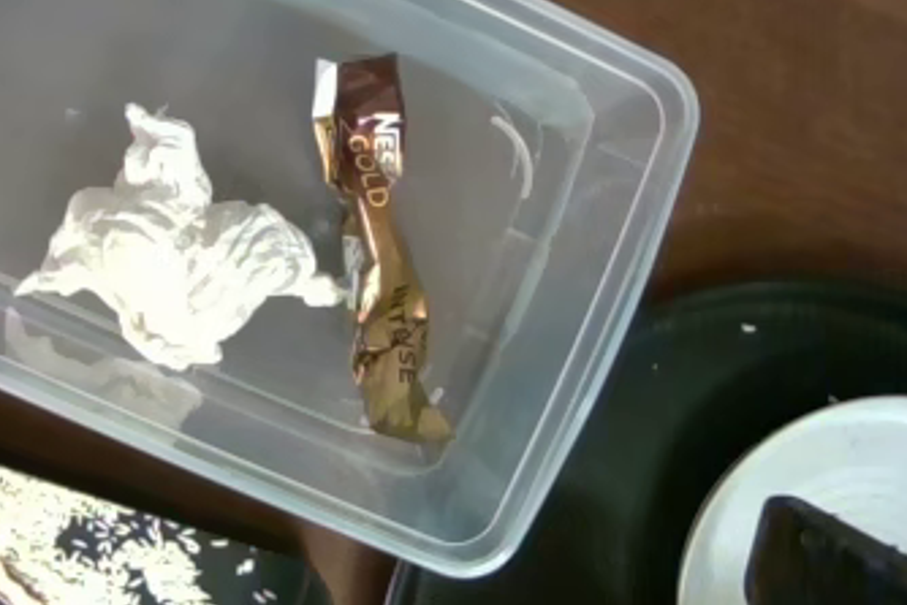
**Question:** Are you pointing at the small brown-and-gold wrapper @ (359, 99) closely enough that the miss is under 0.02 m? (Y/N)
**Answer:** N

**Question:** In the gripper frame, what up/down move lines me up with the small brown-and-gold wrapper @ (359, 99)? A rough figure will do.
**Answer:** 0.03 m down

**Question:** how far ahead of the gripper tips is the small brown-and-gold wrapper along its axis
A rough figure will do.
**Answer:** about 0.26 m

